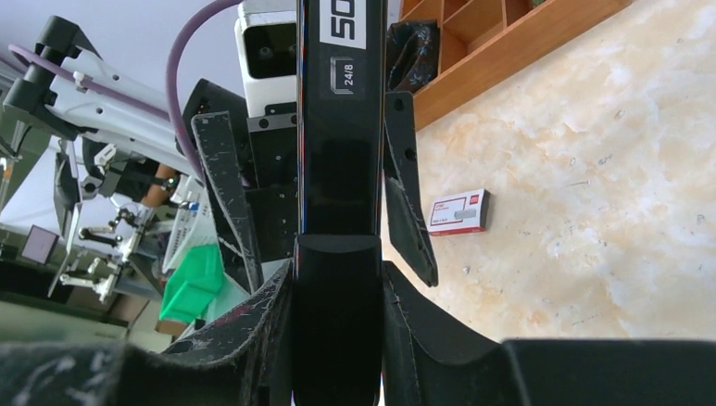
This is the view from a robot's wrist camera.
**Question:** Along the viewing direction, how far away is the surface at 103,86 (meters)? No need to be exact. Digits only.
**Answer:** 0.38

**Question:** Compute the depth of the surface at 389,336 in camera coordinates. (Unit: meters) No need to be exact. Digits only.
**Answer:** 0.11

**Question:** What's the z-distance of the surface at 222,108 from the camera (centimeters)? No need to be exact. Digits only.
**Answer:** 31

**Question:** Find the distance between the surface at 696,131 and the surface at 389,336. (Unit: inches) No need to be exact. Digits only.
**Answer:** 11

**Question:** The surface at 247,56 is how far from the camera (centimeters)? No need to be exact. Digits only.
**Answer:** 24

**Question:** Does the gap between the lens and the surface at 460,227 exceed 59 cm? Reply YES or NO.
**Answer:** NO.

